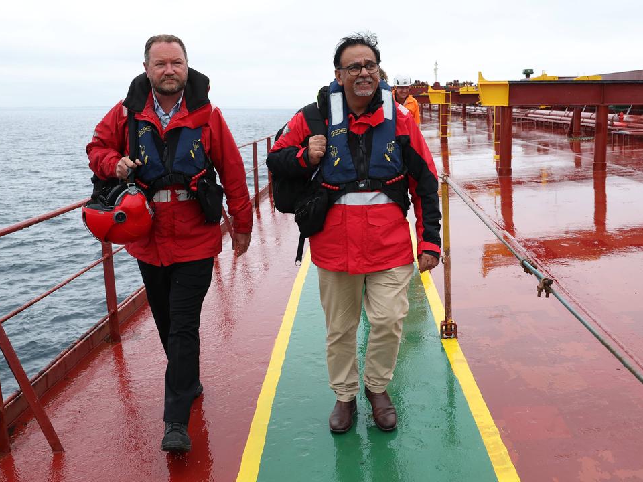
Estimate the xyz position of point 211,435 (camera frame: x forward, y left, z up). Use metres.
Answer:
(3.92, 0.64, -1.14)

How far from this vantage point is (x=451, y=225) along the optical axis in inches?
377

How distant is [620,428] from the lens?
366 cm

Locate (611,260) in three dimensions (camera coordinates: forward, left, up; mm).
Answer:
(7053, -3135, -214)

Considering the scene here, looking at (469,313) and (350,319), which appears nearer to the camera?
(350,319)

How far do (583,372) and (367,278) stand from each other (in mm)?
1779

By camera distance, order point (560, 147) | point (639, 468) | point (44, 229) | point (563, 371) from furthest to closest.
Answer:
point (44, 229) > point (560, 147) > point (563, 371) > point (639, 468)

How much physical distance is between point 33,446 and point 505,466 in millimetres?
2682

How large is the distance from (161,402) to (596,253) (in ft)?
17.0

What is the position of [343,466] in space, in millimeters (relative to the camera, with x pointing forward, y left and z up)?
(3479, -115, -1179)

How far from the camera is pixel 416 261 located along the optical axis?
25.2ft

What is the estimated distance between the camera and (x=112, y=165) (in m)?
3.63

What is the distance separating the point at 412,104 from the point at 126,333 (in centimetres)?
612

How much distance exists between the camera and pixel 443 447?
360 centimetres

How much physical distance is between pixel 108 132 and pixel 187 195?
1.79 ft

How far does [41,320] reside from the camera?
1498 cm

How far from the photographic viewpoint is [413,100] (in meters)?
10.2

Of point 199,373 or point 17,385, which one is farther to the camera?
point 17,385

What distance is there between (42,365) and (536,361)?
9812 mm

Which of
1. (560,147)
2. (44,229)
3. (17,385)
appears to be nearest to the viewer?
(17,385)

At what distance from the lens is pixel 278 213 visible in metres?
11.6

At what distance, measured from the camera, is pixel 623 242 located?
783 cm
